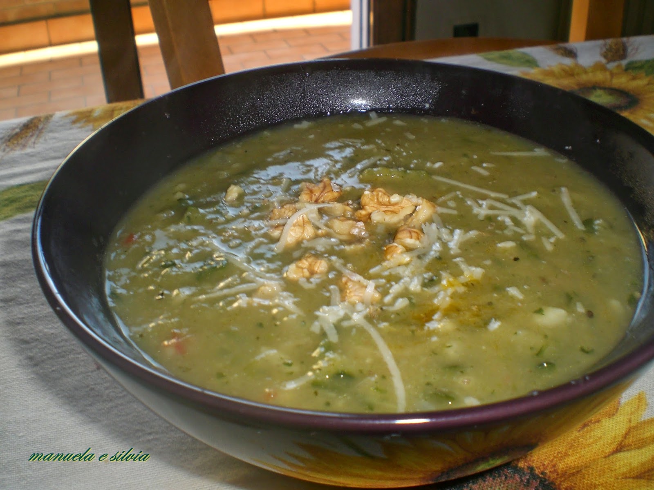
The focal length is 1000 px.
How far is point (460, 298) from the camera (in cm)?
29.2
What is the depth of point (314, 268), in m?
0.30
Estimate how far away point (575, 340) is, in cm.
28.1
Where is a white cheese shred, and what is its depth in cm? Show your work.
Position in the image: (469, 187)
Endpoints: (431, 176), (507, 197)
Size in pixels = sqrt((507 - 431)^2 + (197 - 176)^2) = 79 px
Real size ≈ 2.7 cm
Distance from the camera = focal length * real size / size in pixels = 1000 * 2.7 / 79 = 34.2 cm
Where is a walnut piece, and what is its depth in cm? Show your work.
Position in the image: (307, 268)
Endpoints: (285, 274), (326, 263)
Size in pixels = sqrt((326 - 285)^2 + (274 - 263)^2) = 42 px
Real size ≈ 1.3 cm
Distance from the camera = focal length * real size / size in pixels = 1000 * 1.3 / 42 = 31.0 cm
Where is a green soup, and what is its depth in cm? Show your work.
Position in the image: (377, 265)
Endpoints: (110, 269), (639, 265)
Size in pixels = sqrt((639 - 110)^2 + (269 - 265)^2) = 529 px
Real size ≈ 16.2 cm
Distance from the camera = focal length * real size / size in pixels = 1000 * 16.2 / 529 = 30.6 cm
